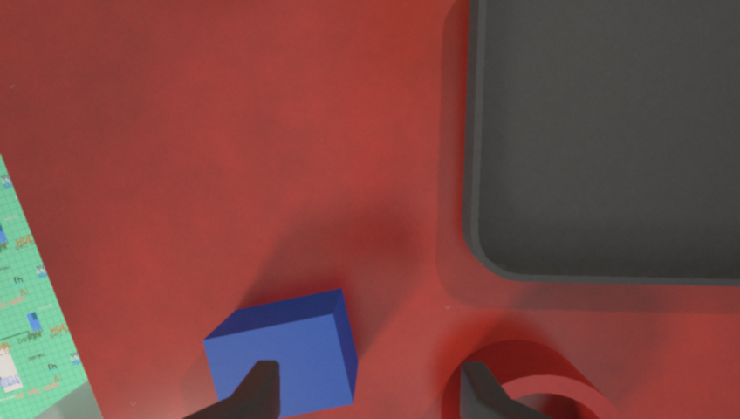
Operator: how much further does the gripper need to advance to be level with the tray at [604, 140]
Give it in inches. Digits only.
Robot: 5.1
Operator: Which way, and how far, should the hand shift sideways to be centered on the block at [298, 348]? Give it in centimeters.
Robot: 3.8 left
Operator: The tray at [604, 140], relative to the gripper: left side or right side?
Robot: right
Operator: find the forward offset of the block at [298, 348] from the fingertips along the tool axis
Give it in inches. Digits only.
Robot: 3.3
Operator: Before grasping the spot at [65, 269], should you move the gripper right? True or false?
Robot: False.
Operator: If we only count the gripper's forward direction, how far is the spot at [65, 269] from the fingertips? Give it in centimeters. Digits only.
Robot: 13.7
